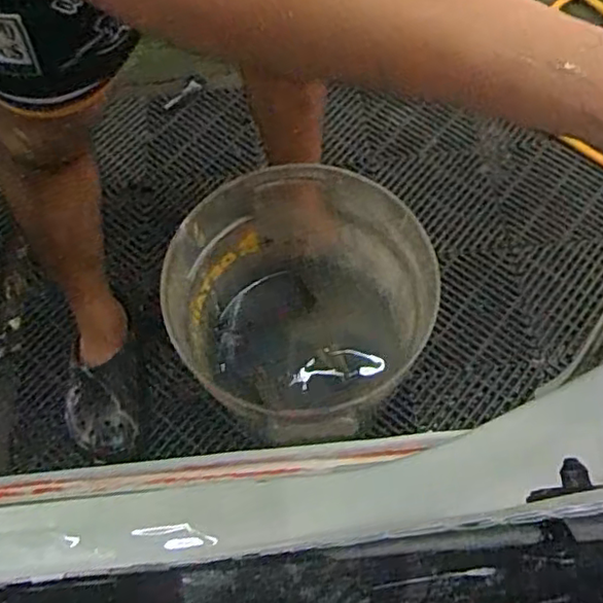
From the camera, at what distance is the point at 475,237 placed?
1074mm

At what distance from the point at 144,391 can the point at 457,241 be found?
0.55m

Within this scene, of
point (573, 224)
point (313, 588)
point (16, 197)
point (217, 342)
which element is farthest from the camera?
point (573, 224)

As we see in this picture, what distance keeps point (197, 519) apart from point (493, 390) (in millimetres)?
532

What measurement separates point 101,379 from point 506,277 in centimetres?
63.7

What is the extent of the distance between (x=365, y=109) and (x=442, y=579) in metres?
0.97

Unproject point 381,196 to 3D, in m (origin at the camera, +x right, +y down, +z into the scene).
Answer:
(0.095, -0.126, 0.782)

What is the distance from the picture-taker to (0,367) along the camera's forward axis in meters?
0.98

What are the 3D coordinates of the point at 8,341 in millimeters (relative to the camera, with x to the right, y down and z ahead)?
(-449, 61, 1001)

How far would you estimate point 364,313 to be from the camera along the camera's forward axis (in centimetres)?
98.8

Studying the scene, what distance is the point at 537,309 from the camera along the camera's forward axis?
1020 millimetres

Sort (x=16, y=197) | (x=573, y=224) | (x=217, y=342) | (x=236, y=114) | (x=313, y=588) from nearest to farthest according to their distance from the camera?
(x=313, y=588), (x=16, y=197), (x=217, y=342), (x=573, y=224), (x=236, y=114)

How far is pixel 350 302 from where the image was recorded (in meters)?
0.99

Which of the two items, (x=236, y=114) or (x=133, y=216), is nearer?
(x=133, y=216)

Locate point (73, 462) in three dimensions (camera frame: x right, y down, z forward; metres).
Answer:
(-0.309, 0.218, 0.889)

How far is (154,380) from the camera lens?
3.196 feet

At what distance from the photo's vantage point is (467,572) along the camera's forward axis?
335 millimetres

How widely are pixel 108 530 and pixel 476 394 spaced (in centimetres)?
57.0

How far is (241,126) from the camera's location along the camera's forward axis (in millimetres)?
1197

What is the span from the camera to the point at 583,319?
1010 millimetres

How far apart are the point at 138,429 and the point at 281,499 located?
15.35 inches

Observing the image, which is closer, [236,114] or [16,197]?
[16,197]
